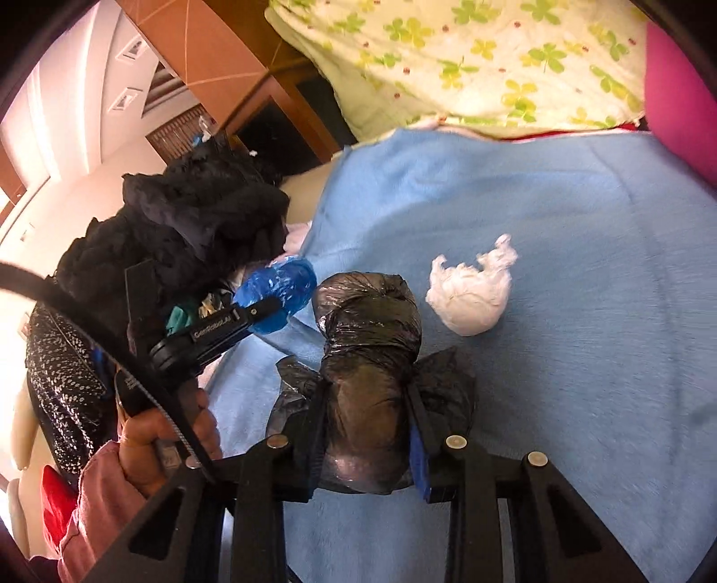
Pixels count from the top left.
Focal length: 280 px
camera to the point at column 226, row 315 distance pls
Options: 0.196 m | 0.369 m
0.196 m
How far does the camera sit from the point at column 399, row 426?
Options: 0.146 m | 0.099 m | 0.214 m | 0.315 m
0.099 m
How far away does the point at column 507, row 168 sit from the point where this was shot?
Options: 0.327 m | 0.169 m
0.327 m
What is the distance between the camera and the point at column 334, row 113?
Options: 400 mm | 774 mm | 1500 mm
774 mm
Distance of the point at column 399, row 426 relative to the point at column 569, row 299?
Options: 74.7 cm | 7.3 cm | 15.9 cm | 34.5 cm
15.9 cm
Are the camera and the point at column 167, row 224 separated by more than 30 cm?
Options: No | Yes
Yes
